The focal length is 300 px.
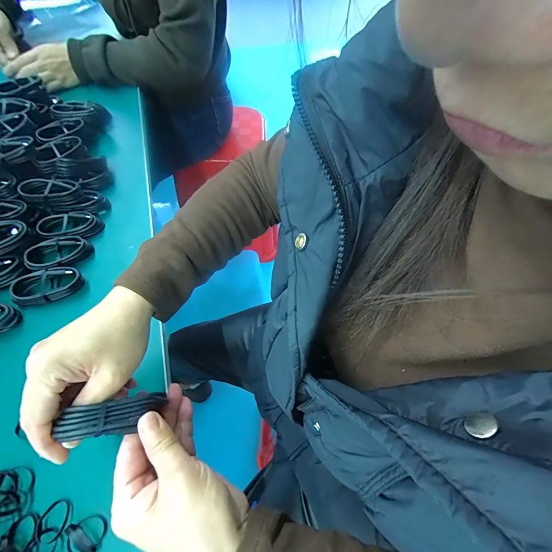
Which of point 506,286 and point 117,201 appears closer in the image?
point 506,286

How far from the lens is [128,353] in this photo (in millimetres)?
228

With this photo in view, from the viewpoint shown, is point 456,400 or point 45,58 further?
point 45,58

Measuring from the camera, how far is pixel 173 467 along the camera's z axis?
203mm

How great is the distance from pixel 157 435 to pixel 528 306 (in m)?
0.238

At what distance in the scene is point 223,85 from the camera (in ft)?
2.520

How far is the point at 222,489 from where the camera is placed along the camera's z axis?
204 millimetres

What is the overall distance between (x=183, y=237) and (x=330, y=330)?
0.163 m

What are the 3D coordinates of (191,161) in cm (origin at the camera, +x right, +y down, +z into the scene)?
(-24.1, -32.6, 85.5)

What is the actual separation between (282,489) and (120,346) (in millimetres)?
371

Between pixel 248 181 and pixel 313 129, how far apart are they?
0.520 feet

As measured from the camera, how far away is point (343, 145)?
0.171 meters

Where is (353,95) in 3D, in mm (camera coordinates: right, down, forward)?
(41, -95, 158)

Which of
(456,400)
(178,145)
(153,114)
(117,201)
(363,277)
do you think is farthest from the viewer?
(178,145)

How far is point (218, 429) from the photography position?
92.7cm

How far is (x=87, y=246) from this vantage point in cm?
38.3

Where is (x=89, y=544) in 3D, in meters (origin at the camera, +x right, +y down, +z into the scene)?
(-0.153, 0.220, 0.246)

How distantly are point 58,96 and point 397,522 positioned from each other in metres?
0.719

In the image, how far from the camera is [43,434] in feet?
0.679

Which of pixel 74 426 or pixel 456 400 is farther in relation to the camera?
pixel 74 426

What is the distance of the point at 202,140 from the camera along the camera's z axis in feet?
2.729

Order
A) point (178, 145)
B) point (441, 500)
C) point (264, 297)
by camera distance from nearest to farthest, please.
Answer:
point (441, 500) < point (178, 145) < point (264, 297)

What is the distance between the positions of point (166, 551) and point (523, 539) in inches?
7.98
